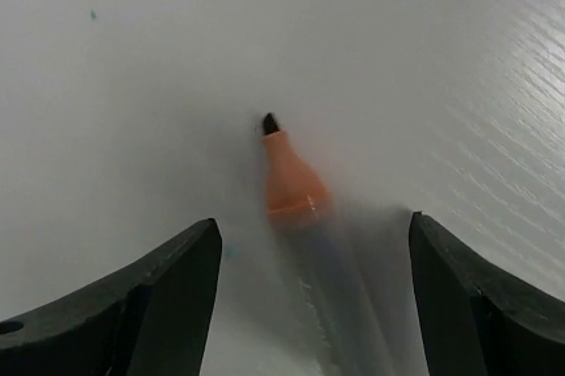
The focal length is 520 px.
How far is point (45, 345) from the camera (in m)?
0.06
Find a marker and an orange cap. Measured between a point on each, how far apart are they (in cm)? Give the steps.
Marker: at (354, 358), depth ≈ 15.5 cm
Orange cap: at (298, 197), depth ≈ 15.2 cm
Difference across the image ≈ 5.1 cm
Depth difference = 15.5 − 15.2 = 0.3 cm
Straight-line distance = √(difference across the image² + depth difference²) = √(5.1² + 0.3²) = 5.1 cm
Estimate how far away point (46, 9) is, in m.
0.16
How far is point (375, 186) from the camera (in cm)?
15.0
